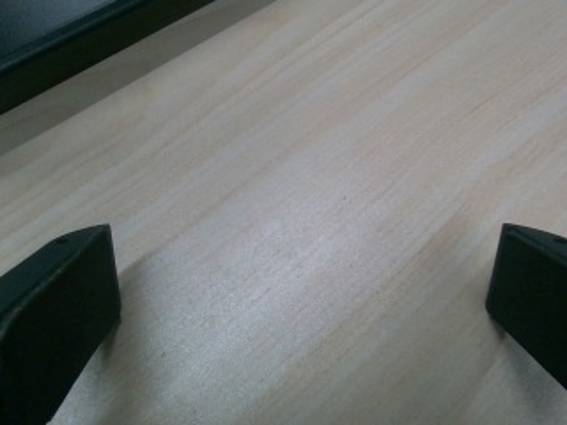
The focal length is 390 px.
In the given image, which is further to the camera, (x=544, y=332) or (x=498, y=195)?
(x=498, y=195)

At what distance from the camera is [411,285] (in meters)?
0.122

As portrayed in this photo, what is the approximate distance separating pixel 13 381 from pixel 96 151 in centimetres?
9.5

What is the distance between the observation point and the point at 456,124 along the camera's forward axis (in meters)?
0.144

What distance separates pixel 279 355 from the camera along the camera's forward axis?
0.113 meters

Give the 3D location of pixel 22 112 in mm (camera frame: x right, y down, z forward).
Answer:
(-102, -39, 144)

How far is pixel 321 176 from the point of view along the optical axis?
0.135 m

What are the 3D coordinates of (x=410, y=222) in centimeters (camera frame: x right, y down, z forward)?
(4.2, 0.3, 13.0)

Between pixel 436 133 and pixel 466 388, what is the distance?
8.5 centimetres

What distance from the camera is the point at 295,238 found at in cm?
12.7

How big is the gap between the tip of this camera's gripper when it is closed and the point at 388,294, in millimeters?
34

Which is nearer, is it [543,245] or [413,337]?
[543,245]

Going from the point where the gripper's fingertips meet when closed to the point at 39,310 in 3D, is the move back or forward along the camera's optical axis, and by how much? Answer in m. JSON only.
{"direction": "back", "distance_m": 0.048}

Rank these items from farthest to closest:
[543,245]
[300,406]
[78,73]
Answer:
1. [78,73]
2. [300,406]
3. [543,245]

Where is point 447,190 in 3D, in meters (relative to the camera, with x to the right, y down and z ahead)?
(0.056, -0.008, 0.134)

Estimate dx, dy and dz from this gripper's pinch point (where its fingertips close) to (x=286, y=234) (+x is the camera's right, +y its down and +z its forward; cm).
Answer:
(-0.3, 0.0, 1.3)

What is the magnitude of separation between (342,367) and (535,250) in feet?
0.198

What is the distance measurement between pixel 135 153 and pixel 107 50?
5.0 centimetres

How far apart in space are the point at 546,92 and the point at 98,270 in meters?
0.168

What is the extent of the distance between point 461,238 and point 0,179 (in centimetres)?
16.1

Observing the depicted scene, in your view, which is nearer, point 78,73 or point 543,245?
point 543,245

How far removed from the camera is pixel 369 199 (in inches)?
5.21

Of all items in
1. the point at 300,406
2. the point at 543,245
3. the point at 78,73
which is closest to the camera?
the point at 543,245

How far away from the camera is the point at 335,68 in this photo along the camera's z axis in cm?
15.3

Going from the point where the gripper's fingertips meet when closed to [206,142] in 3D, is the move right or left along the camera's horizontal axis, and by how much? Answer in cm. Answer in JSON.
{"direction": "left", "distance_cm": 3.2}

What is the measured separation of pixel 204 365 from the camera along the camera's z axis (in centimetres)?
11.0

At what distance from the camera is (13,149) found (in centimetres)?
13.7
